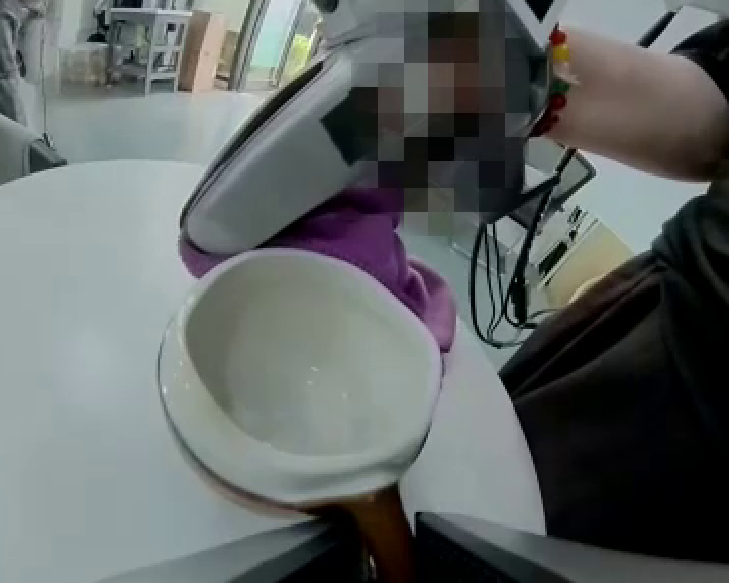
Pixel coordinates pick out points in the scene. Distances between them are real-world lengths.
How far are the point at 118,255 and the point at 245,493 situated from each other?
0.176 m

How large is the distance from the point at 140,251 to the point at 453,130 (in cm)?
19.4

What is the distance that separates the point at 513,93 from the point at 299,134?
7.5 cm

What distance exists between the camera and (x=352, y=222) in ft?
0.446

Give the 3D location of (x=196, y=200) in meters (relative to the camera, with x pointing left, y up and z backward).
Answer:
(0.061, 0.035, -0.106)

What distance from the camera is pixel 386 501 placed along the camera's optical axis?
0.081 metres

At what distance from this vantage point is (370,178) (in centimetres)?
11.1

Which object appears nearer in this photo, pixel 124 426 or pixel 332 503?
pixel 332 503

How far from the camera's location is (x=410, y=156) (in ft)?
0.372

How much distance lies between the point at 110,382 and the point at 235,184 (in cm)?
11.1

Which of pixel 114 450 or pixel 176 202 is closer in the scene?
pixel 114 450

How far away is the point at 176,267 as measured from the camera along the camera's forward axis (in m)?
0.186

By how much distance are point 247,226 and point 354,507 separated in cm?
10.3

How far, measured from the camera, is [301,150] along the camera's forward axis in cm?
9.8

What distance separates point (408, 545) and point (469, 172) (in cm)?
15.4

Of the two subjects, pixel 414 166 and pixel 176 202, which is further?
pixel 176 202

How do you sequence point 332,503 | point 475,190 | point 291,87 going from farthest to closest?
point 475,190 → point 291,87 → point 332,503

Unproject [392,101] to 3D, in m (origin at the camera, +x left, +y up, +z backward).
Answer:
(-0.008, 0.063, -0.097)

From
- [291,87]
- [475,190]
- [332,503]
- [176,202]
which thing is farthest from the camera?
[176,202]

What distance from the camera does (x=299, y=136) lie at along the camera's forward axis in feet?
0.311

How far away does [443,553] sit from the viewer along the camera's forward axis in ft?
0.215

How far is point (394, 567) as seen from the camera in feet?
0.241

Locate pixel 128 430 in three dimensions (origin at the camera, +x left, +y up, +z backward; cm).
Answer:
(10.8, -5.6, -10.9)
